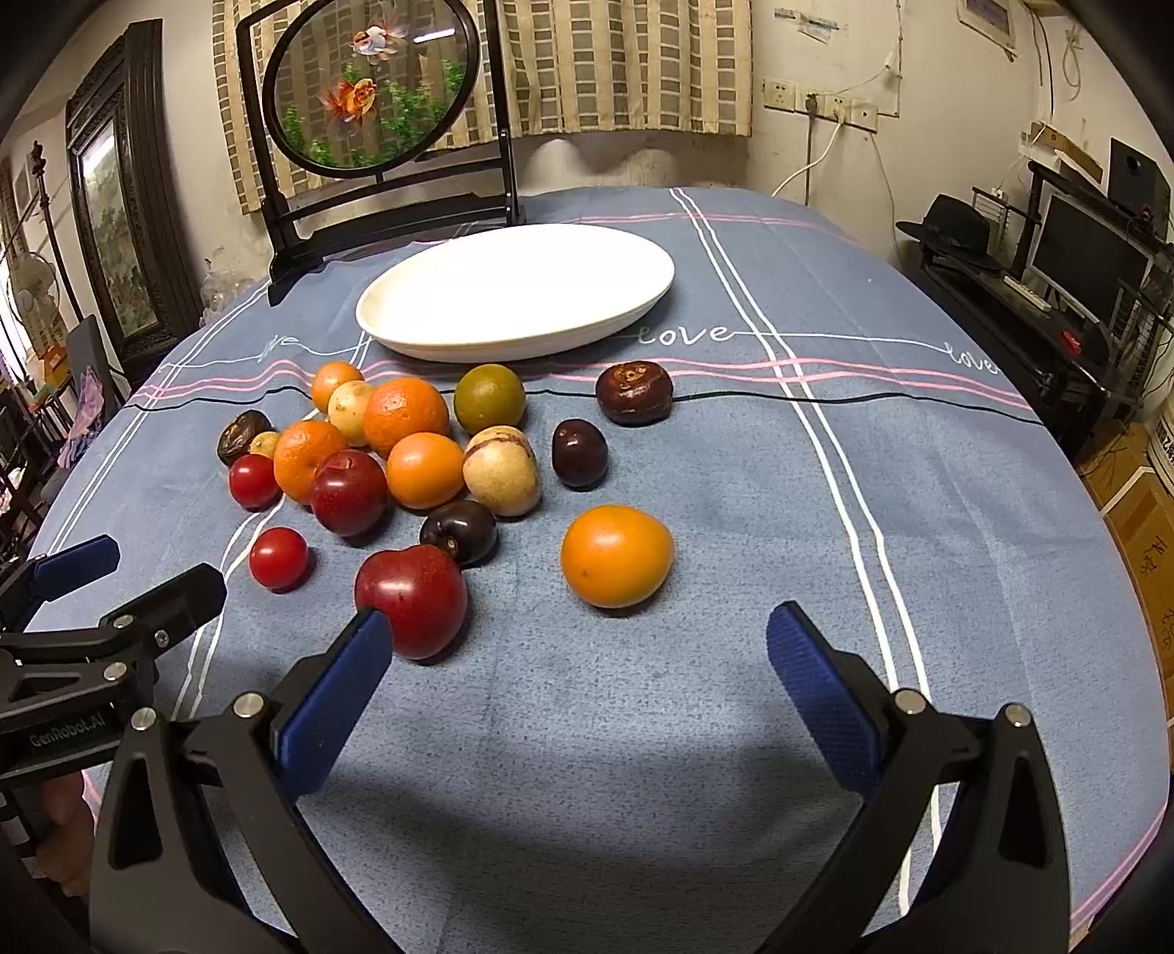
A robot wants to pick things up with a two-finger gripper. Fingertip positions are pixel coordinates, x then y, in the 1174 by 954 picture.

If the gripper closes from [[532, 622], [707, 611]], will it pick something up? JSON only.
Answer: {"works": false, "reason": "slips"}

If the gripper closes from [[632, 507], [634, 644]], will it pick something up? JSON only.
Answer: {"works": true}

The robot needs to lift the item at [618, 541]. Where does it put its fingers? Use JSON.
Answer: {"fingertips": [[536, 574], [701, 568]]}

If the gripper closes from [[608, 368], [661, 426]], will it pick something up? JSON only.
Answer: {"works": true}

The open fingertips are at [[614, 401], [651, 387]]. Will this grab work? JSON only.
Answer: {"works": false, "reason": "too_narrow"}

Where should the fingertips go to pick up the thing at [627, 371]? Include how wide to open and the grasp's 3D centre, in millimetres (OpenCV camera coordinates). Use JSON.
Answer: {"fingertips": [[577, 394], [691, 395]], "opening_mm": 62, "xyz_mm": [29, -45, 239]}

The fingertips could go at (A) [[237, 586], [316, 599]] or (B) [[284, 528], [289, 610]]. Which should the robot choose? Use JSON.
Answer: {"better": "B", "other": "slips"}

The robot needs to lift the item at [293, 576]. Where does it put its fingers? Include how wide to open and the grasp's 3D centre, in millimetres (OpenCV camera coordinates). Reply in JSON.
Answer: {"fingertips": [[282, 522], [298, 614]], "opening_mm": 60, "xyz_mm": [-137, 40, 177]}

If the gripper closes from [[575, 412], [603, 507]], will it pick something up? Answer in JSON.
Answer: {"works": true}

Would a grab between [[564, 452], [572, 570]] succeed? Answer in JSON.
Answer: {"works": false, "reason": "finger_hits_object"}

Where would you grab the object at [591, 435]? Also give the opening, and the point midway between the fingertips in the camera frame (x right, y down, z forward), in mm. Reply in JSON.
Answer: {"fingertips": [[539, 421], [630, 498]], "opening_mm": 68, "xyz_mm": [0, -10, 210]}

